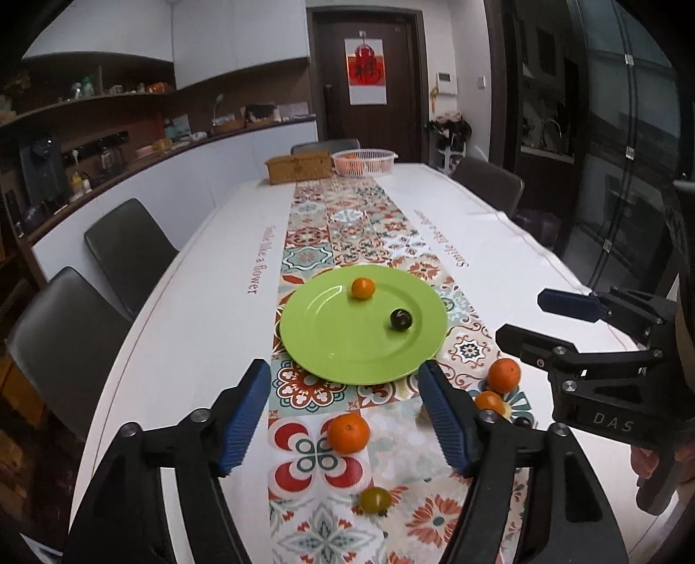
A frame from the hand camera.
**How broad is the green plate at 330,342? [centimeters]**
21.9

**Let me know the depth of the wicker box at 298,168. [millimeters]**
954

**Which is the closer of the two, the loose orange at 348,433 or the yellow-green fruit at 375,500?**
yellow-green fruit

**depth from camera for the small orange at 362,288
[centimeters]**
38.4

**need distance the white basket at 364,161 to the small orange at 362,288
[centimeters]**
74.1

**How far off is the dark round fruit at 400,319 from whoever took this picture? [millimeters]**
335

